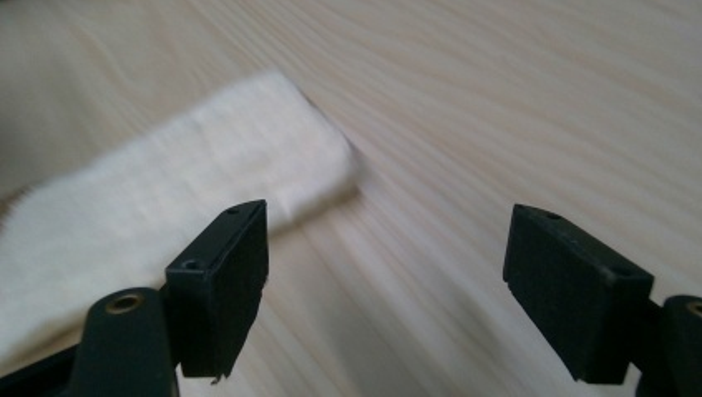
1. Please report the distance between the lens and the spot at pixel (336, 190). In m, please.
0.152 m.
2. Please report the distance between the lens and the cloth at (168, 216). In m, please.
0.152 m.
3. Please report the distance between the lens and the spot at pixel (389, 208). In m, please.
0.146 m.
